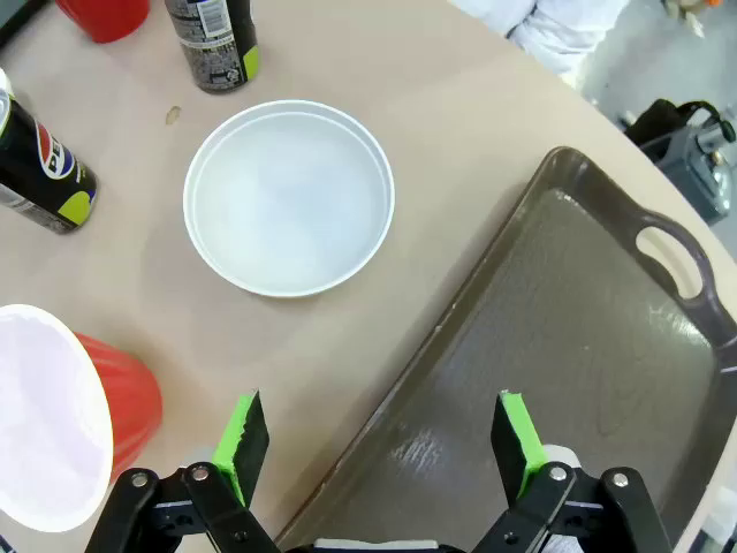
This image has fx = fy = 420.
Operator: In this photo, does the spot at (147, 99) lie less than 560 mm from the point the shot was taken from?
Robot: yep
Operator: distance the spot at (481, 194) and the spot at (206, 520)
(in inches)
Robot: 10.2 in
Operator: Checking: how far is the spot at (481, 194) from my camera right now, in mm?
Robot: 280 mm
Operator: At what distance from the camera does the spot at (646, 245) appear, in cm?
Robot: 29.3 cm
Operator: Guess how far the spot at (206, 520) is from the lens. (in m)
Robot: 0.074 m
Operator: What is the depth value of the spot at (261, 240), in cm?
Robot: 25.5 cm
